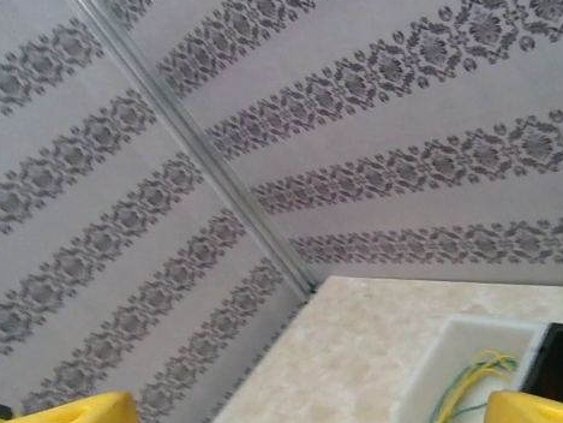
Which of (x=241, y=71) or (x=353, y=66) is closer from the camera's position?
(x=353, y=66)

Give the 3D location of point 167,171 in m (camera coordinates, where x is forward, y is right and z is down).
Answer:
(0.875, -0.206, -0.072)

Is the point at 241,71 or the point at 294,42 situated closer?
the point at 294,42

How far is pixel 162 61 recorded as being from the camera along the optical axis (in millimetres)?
820

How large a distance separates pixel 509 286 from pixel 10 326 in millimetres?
731

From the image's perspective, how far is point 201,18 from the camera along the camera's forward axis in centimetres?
68.9

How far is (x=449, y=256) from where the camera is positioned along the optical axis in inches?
26.91

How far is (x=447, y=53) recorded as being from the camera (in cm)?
48.3

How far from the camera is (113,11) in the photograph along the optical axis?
0.812 meters

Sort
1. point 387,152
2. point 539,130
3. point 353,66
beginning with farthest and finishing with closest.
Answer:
point 387,152 > point 353,66 > point 539,130

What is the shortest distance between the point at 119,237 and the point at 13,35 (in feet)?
1.136

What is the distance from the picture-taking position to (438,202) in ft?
2.060

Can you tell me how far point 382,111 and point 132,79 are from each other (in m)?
0.479

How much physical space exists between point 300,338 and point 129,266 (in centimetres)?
32.6

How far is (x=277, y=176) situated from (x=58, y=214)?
0.362 m

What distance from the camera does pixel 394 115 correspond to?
58.1 cm

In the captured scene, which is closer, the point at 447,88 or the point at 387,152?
the point at 447,88

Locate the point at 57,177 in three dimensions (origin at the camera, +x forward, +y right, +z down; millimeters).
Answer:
(774, -357, -54)

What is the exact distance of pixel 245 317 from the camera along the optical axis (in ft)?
3.084

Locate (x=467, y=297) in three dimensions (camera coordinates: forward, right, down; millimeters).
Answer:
(662, 269, 124)

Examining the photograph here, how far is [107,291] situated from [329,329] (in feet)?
1.252

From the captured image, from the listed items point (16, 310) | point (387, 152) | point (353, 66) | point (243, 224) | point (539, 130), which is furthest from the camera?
point (243, 224)

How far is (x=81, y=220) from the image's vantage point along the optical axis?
788 millimetres
